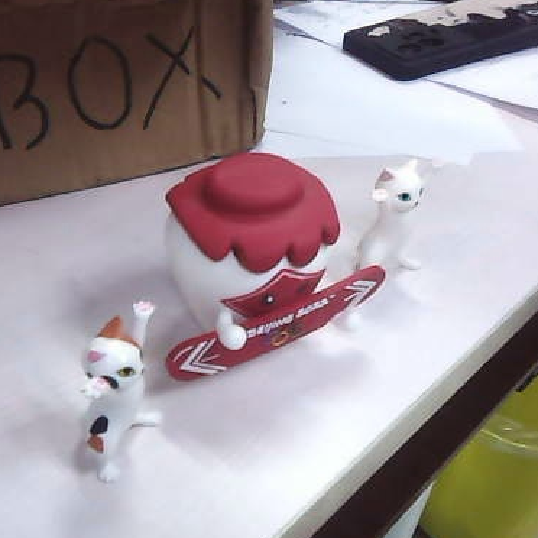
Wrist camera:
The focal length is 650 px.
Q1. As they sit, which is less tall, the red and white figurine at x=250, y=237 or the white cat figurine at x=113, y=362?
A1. the white cat figurine

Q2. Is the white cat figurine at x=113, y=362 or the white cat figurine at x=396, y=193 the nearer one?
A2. the white cat figurine at x=113, y=362

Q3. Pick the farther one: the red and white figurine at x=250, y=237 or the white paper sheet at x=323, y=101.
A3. the white paper sheet

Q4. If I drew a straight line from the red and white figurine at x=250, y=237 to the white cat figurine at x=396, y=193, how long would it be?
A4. approximately 8 centimetres

